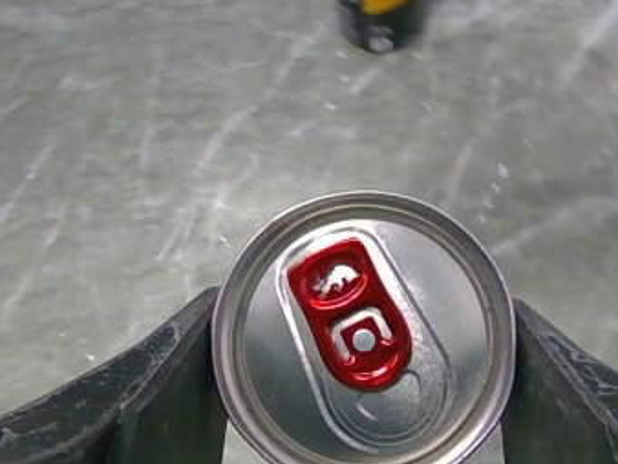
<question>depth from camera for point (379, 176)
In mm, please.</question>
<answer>410 mm</answer>
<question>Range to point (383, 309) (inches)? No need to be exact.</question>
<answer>5 in</answer>
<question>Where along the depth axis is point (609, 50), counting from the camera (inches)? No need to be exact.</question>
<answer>16 in</answer>
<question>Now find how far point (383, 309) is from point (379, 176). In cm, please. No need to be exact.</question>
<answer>29 cm</answer>
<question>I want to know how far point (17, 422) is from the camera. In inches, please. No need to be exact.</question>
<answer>3 in</answer>
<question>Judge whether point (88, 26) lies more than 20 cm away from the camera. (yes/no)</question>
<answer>Yes</answer>
